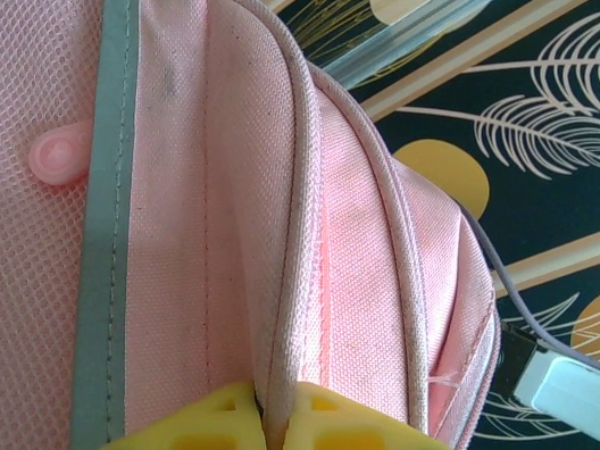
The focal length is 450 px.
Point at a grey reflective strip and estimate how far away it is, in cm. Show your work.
Position in the image: (110, 218)
Opposite edges: (84, 228), (128, 231)
Apparent size = √((128 - 84)² + (231 - 228)²) = 44 px
True size ≈ 1.2 cm
Distance = focal length · true size / apparent size = 450 · 1.2 / 44 = 12.3 cm
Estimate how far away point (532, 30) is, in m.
0.67
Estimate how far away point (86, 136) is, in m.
0.13
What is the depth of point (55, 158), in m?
0.13
